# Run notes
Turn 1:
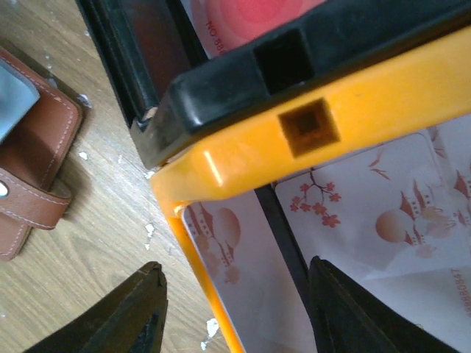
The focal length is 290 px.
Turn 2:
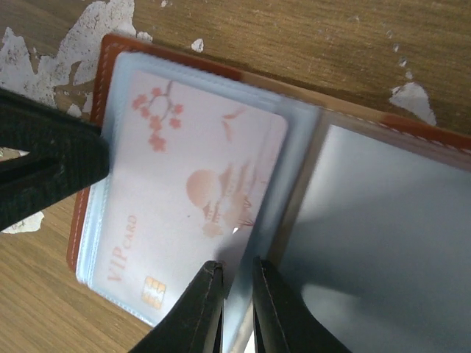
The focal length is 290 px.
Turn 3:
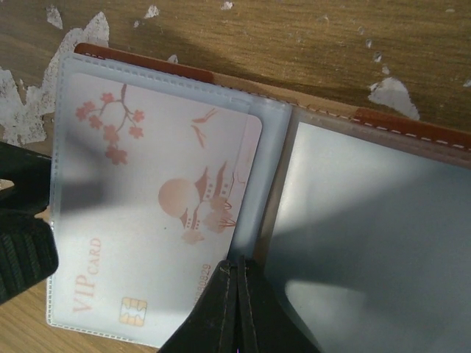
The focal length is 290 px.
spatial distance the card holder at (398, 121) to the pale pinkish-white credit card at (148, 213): 7.4 cm.
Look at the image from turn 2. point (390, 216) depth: 7.8 cm.
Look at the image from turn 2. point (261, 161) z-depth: 8.5 cm.
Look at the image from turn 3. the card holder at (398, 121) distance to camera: 7.2 cm.
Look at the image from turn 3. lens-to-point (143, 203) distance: 8.7 cm.
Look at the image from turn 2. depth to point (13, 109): 8.1 cm.
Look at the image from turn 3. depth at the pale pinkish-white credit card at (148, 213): 8.8 cm.
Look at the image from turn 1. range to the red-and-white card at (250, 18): 11.2 cm.
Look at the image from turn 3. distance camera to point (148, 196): 8.7 cm.
